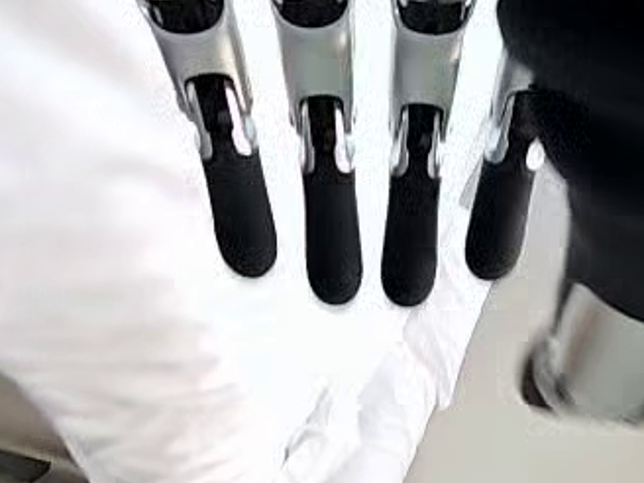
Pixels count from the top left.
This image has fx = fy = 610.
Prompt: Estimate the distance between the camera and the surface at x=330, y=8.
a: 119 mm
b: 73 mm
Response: a

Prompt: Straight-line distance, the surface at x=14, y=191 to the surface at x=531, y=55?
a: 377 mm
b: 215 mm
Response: b

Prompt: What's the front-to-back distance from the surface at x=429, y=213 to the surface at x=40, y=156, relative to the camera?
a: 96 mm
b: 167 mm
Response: a

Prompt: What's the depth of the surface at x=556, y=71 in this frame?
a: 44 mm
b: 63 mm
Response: b

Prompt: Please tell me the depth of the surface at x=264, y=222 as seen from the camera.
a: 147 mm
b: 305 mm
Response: a

